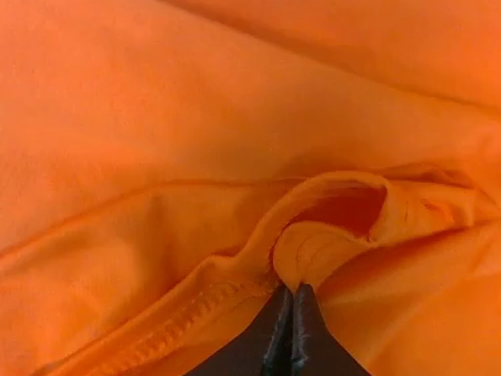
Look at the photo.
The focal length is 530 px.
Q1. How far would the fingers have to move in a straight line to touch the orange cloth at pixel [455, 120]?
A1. roughly 2.8 inches

